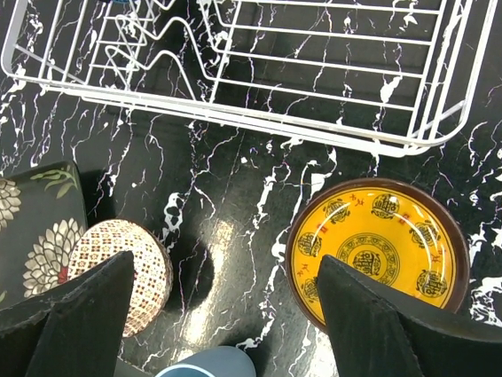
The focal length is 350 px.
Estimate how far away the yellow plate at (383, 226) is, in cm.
29.2
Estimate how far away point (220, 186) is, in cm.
37.7
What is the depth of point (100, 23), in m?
0.452
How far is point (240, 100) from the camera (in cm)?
37.8
